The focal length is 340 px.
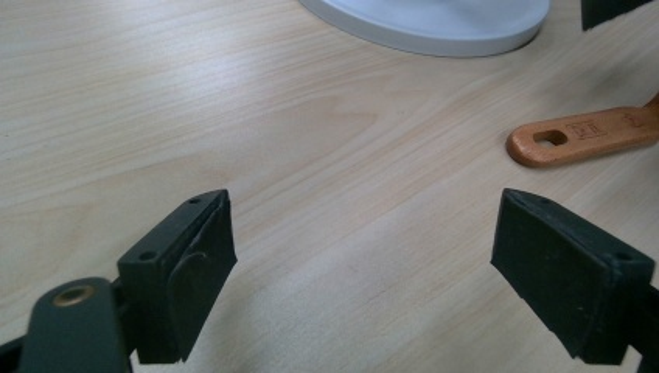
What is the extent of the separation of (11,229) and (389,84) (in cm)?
18.1

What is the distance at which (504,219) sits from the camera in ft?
0.30

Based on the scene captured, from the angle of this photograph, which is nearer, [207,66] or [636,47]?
[207,66]

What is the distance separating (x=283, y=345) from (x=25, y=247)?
9.8 centimetres

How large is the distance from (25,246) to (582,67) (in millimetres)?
316

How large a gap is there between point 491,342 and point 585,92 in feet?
0.59

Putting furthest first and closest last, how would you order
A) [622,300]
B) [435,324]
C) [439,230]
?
[439,230]
[435,324]
[622,300]

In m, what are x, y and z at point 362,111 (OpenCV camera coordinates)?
(0.017, -0.040, 0.177)

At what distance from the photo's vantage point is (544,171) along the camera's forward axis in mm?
166

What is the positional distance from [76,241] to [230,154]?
66mm

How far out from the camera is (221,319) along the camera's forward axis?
112mm

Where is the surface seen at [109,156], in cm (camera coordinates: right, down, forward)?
(-9.5, -1.3, 14.4)

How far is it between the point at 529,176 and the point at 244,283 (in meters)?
0.14

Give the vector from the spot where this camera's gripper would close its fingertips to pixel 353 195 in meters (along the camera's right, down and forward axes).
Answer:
(0.001, -0.004, 0.032)

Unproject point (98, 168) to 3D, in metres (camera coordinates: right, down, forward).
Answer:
(-0.097, -0.008, 0.140)

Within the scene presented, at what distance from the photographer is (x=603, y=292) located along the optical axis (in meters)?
0.06

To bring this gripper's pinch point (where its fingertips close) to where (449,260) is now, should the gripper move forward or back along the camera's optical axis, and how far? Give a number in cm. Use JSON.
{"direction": "forward", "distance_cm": 1.9}

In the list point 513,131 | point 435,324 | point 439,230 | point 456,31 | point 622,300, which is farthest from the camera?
point 456,31

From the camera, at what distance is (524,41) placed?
0.753 ft

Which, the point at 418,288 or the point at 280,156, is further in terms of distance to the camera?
the point at 280,156

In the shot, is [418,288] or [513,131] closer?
[418,288]

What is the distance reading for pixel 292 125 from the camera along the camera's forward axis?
16.7 cm

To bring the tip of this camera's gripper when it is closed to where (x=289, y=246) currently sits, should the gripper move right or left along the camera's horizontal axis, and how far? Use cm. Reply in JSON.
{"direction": "left", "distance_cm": 2.5}

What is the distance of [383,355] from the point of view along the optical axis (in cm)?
11.0

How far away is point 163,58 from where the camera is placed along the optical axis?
18.5cm

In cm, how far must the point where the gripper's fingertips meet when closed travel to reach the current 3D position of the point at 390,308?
3.8

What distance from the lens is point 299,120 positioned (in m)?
0.17
